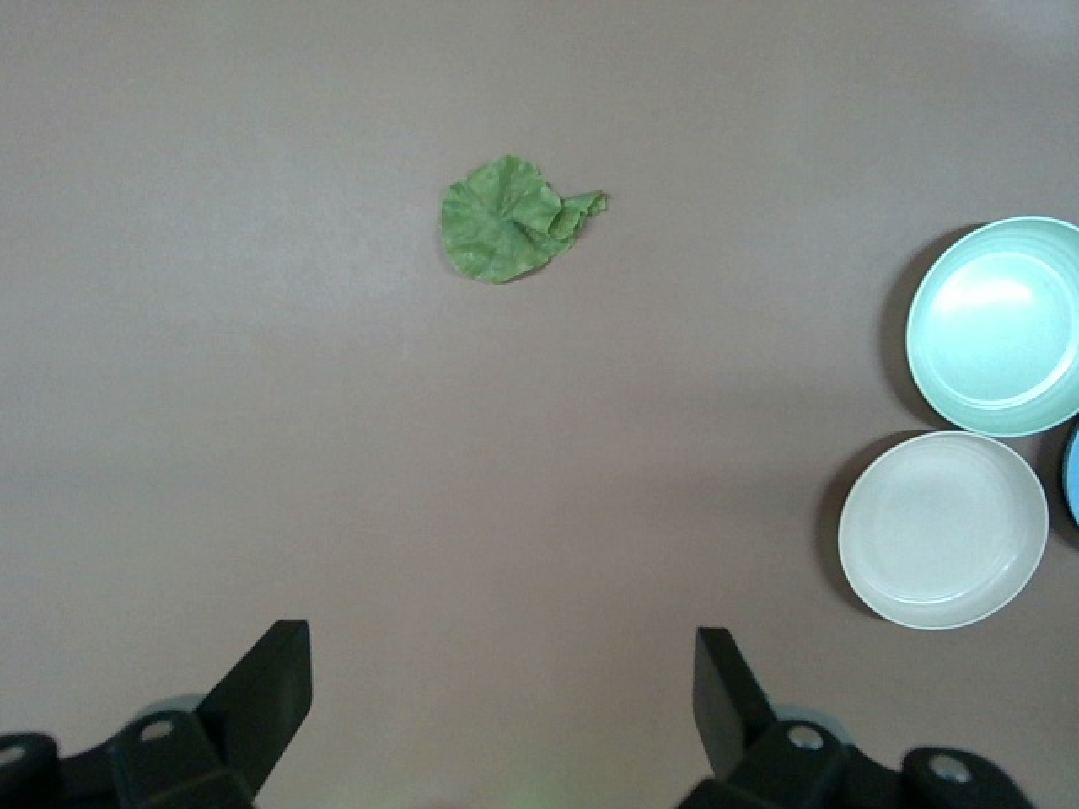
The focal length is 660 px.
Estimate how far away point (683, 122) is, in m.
0.586
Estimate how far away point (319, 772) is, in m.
0.692
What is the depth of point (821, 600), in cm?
65.4
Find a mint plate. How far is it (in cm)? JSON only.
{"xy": [998, 326], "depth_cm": 60.2}
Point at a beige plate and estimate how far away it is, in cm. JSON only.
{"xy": [941, 530], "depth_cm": 63.2}
